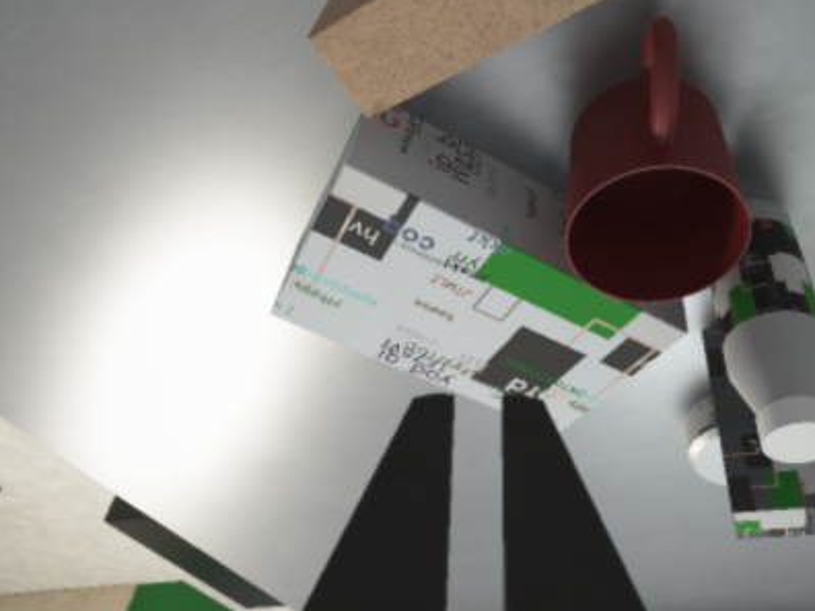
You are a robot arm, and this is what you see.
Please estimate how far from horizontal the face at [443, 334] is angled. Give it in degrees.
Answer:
roughly 0 degrees
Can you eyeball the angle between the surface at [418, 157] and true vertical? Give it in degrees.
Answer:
roughly 0 degrees
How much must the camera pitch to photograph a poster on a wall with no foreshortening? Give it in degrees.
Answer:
roughly 42 degrees
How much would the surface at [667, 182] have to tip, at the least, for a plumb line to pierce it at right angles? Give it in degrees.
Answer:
roughly 0 degrees
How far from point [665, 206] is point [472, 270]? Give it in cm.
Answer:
roughly 11 centimeters
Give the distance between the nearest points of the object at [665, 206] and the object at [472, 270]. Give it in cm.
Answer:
roughly 1 centimeter
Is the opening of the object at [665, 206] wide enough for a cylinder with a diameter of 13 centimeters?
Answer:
no
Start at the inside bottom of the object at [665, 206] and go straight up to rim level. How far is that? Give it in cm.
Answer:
roughly 7 centimeters
